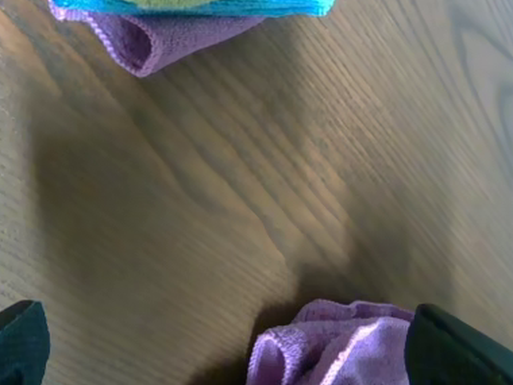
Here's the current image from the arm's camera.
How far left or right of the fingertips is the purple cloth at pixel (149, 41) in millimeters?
32 to the left
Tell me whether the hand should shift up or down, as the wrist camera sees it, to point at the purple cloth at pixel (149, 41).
up
